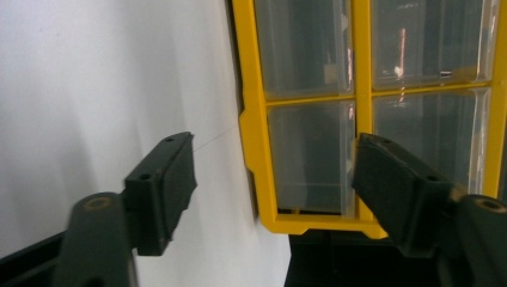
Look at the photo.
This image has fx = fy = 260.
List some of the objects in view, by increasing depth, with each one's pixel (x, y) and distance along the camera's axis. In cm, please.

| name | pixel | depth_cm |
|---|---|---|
| clear plastic bin | [415, 42] | 20.7 |
| clear plastic bin | [447, 130] | 21.8 |
| clear plastic bin | [305, 50] | 23.0 |
| yellow storage rack | [254, 120] | 24.8 |
| clear plastic bin | [311, 144] | 25.1 |

